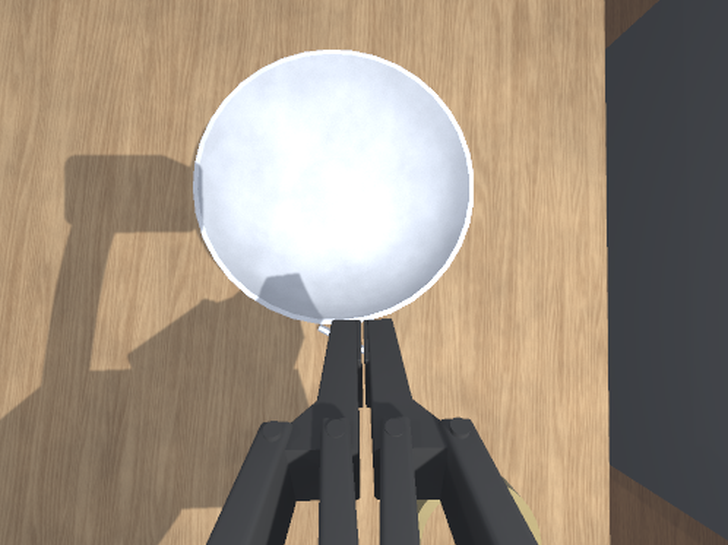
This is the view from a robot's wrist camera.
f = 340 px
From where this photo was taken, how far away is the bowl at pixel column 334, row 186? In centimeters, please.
26.6cm.
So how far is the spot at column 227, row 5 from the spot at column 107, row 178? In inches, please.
6.8in.
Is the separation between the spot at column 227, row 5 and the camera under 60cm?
Yes.
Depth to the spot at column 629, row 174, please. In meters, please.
0.623m.
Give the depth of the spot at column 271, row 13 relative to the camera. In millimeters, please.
274mm.
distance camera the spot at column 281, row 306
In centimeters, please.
21.3cm.
